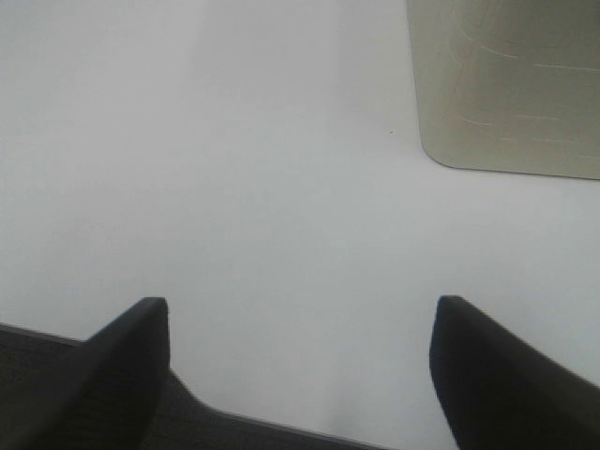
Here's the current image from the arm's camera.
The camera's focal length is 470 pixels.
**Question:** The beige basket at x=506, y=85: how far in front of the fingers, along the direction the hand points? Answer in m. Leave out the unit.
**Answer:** 0.232

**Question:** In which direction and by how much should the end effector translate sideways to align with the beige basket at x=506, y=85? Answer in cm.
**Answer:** 14.8 right

